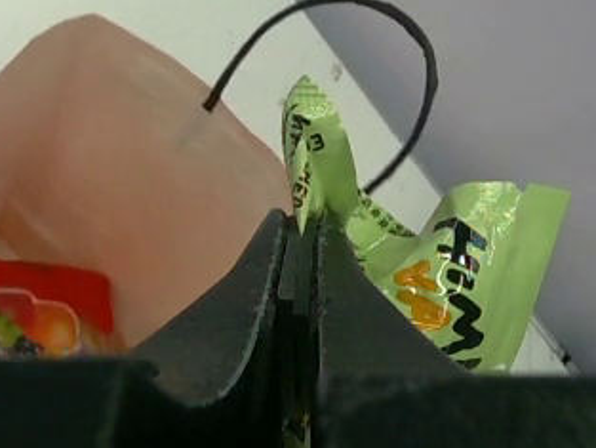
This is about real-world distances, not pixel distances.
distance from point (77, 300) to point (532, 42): 18.6 inches.
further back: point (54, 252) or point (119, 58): Point (54, 252).
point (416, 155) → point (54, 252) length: 16.9 inches.
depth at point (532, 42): 26.7 inches.
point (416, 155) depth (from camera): 31.0 inches.
